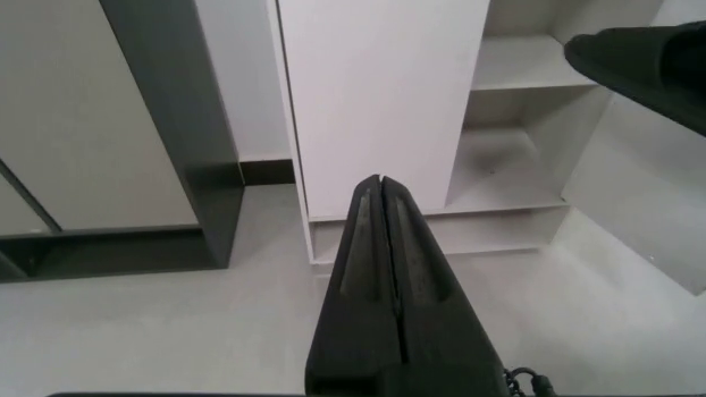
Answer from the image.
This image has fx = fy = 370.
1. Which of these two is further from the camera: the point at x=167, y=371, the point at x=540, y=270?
the point at x=540, y=270
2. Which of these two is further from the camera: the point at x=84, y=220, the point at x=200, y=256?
the point at x=200, y=256
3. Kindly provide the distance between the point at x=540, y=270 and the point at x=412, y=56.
16.7 inches
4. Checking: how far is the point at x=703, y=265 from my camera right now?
15.9 inches
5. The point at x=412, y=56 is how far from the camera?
15.3 inches
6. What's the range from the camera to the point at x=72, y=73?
14.7 inches
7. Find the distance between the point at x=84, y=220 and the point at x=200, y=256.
6.7 inches
